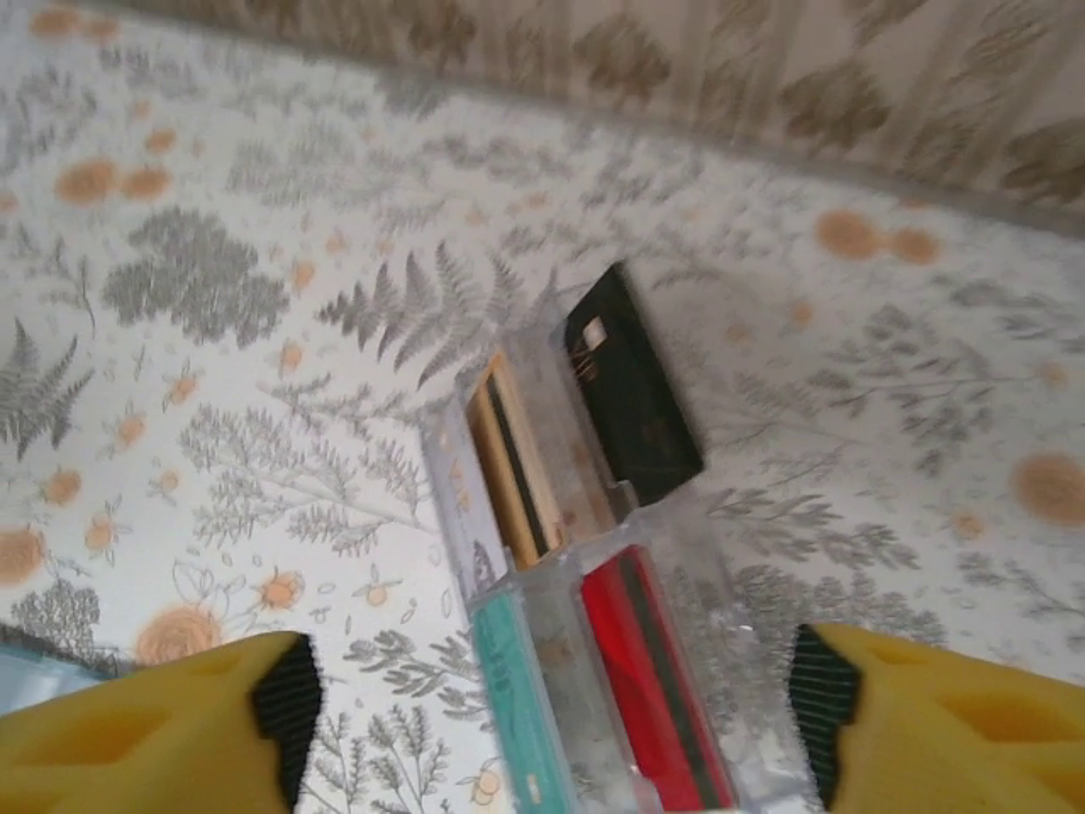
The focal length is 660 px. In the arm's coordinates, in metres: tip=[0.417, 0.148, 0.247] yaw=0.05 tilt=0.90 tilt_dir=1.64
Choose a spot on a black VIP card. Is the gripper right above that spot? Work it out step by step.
Black VIP card: at (646, 440)
Where the gripper would land: (562, 712)
Gap right in the picture ~ 0.033 m
Gap up in the picture ~ 0.088 m
Picture right, in the arm's axes = (cos(yaw), sin(yaw)) = (cos(0.05), sin(0.05)) = (0.999, 0.050)
Picture up, in the arm's axes = (-sin(yaw), cos(yaw)) = (-0.050, 0.999)
Move = gap right * picture right + gap up * picture up = 0.033 * (0.999, 0.050) + 0.088 * (-0.050, 0.999) = (0.029, 0.090) m
Target = tip + move = (0.417, 0.148) + (0.029, 0.090) = (0.446, 0.238) m
Length of the move = sqrt(0.029**2 + 0.090**2) = 0.095 m
Lined up (within 0.02 m)? 0.095 >= 0.02, so no
